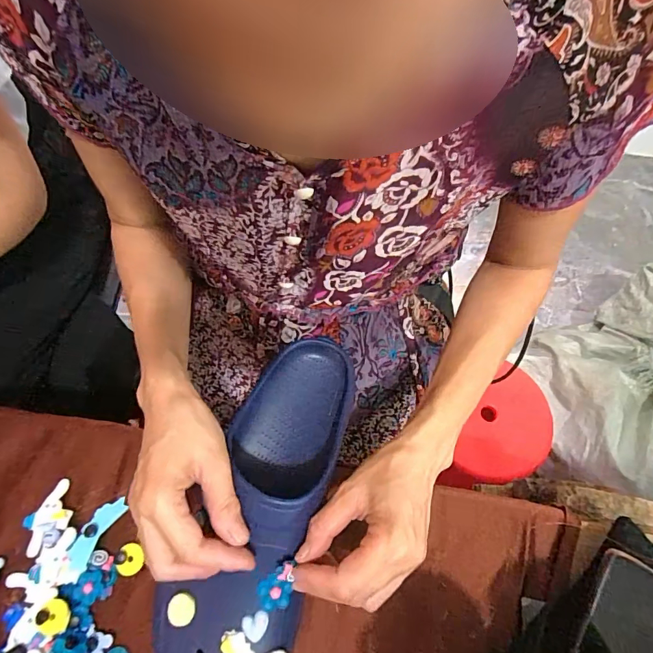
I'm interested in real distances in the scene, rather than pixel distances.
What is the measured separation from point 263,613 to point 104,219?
64.2cm

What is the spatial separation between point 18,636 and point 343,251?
40.5cm

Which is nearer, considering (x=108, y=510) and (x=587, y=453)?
(x=108, y=510)

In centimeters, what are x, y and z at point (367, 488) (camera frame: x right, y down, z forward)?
(3.0, 11.6, 29.5)

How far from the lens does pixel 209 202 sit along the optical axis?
29.8cm

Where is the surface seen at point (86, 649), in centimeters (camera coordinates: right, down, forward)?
(-19.5, 26.2, 33.4)

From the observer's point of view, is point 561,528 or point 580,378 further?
point 580,378

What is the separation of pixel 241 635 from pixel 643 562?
304 mm

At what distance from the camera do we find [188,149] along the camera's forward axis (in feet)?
0.876

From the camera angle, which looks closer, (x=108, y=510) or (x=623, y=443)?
(x=108, y=510)

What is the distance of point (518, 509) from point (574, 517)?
4.9 centimetres

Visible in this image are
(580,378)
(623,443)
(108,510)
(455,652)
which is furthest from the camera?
(580,378)

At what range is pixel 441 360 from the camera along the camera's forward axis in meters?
0.369

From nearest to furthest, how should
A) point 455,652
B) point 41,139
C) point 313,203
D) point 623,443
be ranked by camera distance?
1. point 313,203
2. point 455,652
3. point 41,139
4. point 623,443

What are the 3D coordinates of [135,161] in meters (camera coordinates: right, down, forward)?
(-0.133, -0.115, 0.287)

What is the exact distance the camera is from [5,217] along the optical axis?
1.509 feet

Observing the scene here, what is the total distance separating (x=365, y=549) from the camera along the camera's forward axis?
26.3 centimetres

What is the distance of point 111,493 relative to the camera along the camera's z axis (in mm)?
389

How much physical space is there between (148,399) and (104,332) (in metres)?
0.495

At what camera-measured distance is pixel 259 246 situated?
32.1cm

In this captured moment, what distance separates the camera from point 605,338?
1.025 m

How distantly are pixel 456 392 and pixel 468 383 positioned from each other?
15mm

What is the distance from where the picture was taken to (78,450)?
406mm
